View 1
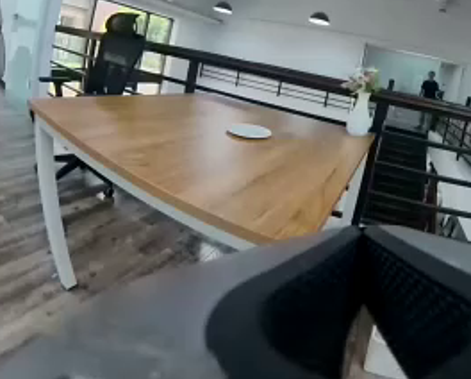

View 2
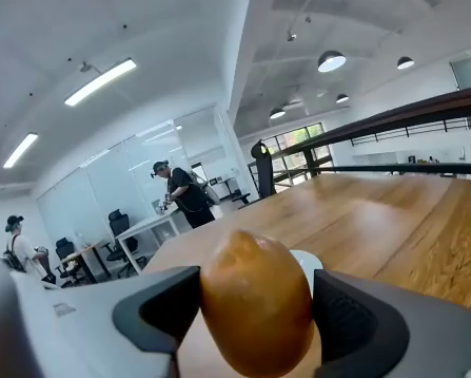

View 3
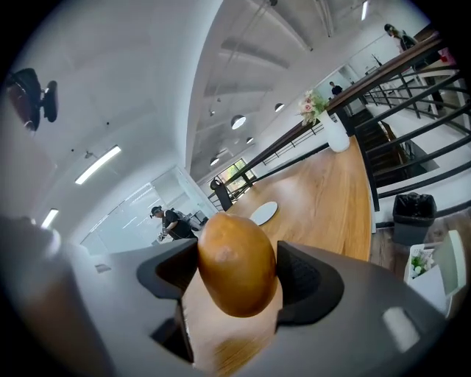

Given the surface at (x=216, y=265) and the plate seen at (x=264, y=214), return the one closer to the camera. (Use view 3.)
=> the surface at (x=216, y=265)
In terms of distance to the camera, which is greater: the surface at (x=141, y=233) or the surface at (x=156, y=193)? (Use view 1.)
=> the surface at (x=141, y=233)
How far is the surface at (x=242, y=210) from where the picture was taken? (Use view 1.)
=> 0.53m
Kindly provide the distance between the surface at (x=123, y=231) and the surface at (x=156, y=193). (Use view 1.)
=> 1.20m
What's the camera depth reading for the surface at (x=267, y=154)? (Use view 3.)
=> 1.01m
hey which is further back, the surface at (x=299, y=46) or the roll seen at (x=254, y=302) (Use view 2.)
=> the surface at (x=299, y=46)
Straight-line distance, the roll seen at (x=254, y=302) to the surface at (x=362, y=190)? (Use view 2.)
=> 0.58m
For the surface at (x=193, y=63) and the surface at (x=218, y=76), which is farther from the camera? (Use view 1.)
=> the surface at (x=218, y=76)
